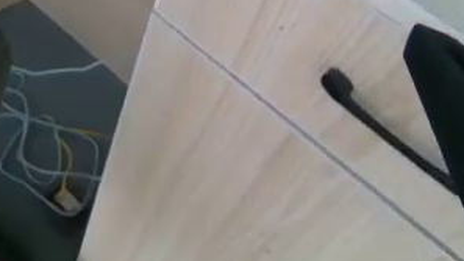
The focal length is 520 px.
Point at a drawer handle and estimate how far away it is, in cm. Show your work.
Position in the image: (338, 85)
Edge pixels: (325, 73), (439, 183)
Size in the image = √((439 - 325)² + (183 - 73)²) = 158 px
Physical size ≈ 11.0 cm
Depth = focal length · physical size / size in the image = 520 · 11.0 / 158 = 36.2 cm
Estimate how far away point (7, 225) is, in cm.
121.1
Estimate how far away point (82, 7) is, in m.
1.448
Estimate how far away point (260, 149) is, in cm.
49.9
